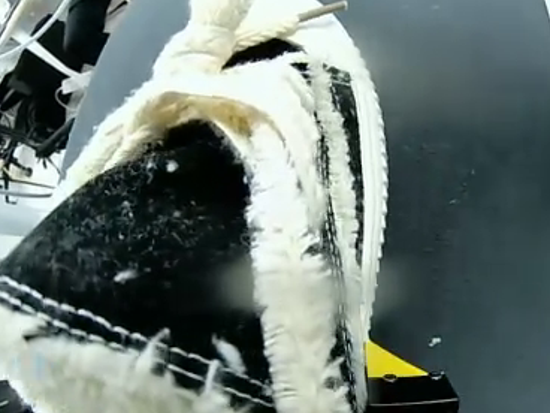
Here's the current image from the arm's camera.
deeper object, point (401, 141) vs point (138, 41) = point (138, 41)
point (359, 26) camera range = 15.2 cm
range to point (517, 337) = 9.9 cm
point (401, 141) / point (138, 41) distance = 23.6 cm
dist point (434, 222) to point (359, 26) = 11.5 cm
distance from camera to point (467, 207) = 11.8 cm
